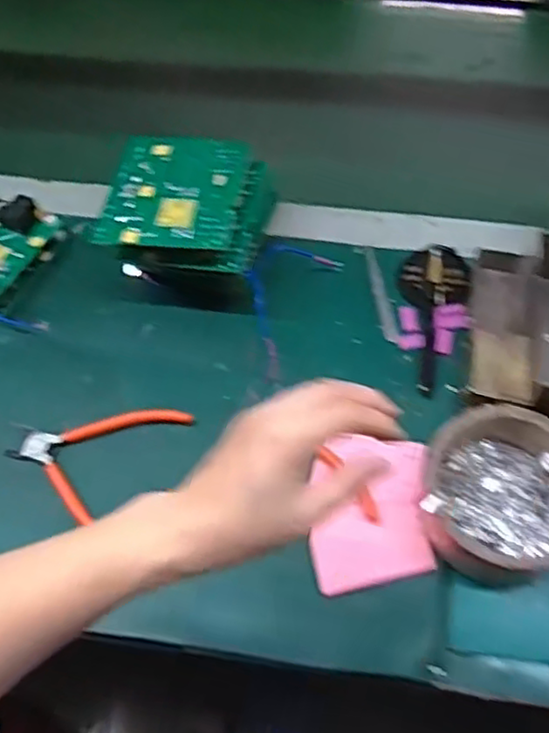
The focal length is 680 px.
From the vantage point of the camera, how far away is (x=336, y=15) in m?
0.932

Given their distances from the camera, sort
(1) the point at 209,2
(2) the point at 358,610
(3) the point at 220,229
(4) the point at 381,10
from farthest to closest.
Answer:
(1) the point at 209,2, (4) the point at 381,10, (3) the point at 220,229, (2) the point at 358,610

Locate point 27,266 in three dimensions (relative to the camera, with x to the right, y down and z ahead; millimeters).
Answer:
(-235, -95, 667)

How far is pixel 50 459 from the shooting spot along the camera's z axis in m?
0.571

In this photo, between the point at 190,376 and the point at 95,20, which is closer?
the point at 190,376

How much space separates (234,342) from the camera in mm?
622

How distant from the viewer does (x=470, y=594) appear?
0.489 metres

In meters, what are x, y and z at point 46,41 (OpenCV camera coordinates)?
(-0.352, -0.505, 1.088)

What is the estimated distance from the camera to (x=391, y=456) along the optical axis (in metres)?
0.519

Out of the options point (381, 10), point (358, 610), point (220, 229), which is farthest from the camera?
point (381, 10)

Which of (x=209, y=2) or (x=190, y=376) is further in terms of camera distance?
(x=209, y=2)

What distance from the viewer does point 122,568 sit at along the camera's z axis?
1.011 ft

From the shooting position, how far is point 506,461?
527 mm

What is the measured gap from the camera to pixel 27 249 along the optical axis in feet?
2.173

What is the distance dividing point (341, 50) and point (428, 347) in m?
0.540

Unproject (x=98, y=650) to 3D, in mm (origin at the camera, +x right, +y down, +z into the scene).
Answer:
(-291, 471, 1141)

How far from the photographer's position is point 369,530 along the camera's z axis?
0.506 meters

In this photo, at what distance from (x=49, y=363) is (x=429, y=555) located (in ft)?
1.211

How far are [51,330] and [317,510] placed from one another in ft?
1.320

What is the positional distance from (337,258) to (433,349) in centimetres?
13.5

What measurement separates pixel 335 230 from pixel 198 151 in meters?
0.149

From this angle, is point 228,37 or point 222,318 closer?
point 222,318

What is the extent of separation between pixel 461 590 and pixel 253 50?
2.813ft
